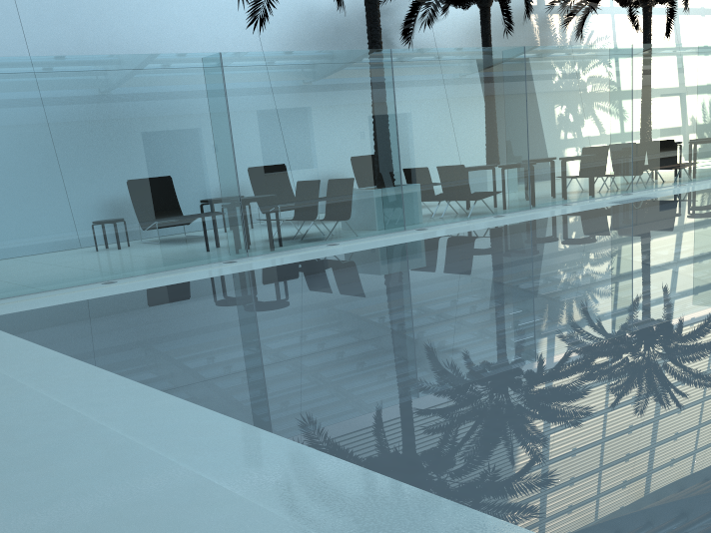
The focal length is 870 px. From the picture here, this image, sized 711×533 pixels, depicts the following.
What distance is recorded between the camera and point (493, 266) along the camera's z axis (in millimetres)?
9447

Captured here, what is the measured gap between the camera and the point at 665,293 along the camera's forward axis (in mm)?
7002

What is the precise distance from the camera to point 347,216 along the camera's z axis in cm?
1335

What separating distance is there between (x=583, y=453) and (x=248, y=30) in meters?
17.7

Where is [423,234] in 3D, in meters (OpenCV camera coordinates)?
(1.04, -0.47, 13.51)

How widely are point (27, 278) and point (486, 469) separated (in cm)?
840

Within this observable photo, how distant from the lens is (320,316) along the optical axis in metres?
7.49

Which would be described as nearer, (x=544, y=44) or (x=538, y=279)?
(x=538, y=279)

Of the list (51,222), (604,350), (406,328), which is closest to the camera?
(604,350)

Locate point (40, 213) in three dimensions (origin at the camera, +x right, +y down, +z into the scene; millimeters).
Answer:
(-3747, -607, 10714)

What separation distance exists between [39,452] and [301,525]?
179 centimetres

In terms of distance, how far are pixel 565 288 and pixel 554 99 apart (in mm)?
8853

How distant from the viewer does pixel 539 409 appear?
169 inches

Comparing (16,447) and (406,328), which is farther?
(406,328)

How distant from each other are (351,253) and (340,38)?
34.4 ft

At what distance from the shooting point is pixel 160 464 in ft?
12.7

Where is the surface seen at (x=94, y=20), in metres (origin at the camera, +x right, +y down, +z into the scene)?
(-5.04, -4.64, 18.07)

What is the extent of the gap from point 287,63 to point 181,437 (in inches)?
356

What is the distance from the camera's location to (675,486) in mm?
3178

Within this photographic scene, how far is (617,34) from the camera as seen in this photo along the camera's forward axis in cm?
2712

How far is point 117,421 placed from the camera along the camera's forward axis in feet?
15.6

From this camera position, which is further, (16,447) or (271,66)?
(271,66)

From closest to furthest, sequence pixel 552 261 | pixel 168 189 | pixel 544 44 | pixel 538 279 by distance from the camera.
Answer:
pixel 538 279
pixel 552 261
pixel 168 189
pixel 544 44
